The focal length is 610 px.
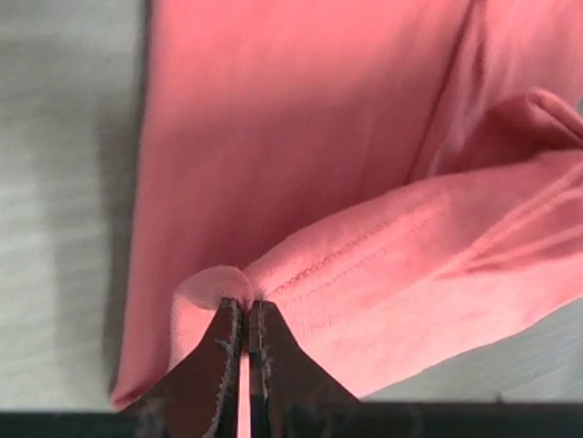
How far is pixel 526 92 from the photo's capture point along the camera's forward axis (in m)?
0.266

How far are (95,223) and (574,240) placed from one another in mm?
178

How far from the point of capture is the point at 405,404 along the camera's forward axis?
0.114 feet

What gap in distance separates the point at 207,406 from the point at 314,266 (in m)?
0.111

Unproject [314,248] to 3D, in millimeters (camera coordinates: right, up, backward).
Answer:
(7, -9, -191)

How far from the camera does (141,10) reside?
177mm

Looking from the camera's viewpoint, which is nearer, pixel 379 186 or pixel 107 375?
pixel 107 375

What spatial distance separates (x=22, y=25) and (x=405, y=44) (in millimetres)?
143

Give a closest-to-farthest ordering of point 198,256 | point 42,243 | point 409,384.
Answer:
point 42,243 → point 198,256 → point 409,384

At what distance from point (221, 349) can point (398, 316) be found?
5.88 inches

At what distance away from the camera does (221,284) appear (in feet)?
0.546

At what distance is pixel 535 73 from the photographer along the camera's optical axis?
29.0 centimetres

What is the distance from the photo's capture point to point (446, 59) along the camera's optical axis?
258 millimetres

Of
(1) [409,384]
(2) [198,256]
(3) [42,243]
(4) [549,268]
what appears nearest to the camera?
(3) [42,243]

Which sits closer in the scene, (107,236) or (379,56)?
(107,236)

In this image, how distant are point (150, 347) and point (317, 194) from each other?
90 mm

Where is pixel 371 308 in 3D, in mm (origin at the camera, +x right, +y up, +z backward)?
(29, -33, -224)

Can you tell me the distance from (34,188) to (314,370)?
125mm

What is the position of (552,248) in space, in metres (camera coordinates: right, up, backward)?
(0.100, -0.011, -0.237)

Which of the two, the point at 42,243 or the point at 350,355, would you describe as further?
the point at 350,355

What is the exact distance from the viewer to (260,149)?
22.2 centimetres

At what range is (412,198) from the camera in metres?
0.203

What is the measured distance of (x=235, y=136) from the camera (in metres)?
0.213
